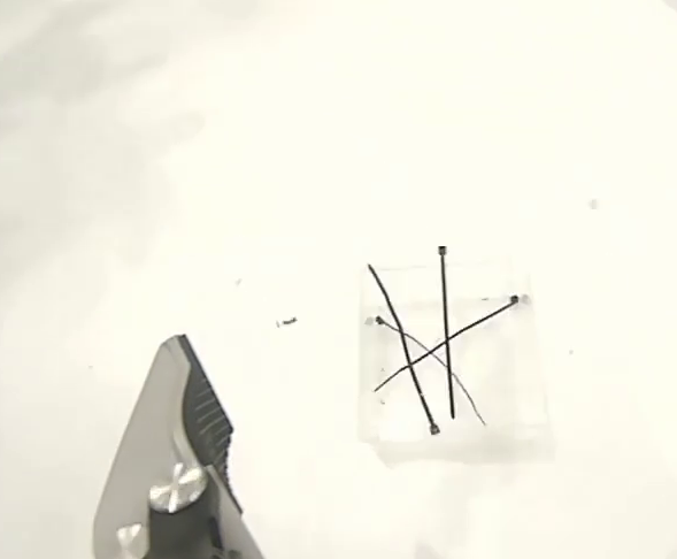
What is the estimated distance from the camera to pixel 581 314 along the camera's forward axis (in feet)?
0.995

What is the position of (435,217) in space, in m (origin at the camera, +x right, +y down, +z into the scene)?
(0.065, -0.041, 0.352)

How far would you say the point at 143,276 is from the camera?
1.217 ft

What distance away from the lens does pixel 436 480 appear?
0.905 feet

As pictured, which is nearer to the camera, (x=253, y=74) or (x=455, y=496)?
(x=455, y=496)

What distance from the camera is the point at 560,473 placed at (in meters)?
0.264

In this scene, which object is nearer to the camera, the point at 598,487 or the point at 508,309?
the point at 598,487

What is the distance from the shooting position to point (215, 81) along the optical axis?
44.5cm

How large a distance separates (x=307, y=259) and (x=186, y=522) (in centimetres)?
27.4

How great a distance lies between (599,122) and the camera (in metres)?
0.365

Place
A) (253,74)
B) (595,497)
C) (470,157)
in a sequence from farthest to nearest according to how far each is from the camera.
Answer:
1. (253,74)
2. (470,157)
3. (595,497)

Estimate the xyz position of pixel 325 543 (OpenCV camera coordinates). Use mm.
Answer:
(-5, 131, 274)

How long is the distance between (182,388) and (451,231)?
26.4 centimetres

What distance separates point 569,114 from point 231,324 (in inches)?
10.69

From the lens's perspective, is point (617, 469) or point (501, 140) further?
point (501, 140)

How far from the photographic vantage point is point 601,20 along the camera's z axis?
410 mm

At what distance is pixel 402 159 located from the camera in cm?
38.0

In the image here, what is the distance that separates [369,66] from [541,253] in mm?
205

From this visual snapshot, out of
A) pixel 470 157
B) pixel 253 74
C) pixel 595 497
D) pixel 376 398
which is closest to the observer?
pixel 595 497

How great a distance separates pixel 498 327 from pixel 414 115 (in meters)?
0.174

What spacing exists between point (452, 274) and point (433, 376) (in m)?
0.066

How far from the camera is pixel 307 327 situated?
0.333 meters

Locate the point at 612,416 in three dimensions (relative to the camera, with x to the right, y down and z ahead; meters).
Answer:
(0.149, 0.074, 0.273)
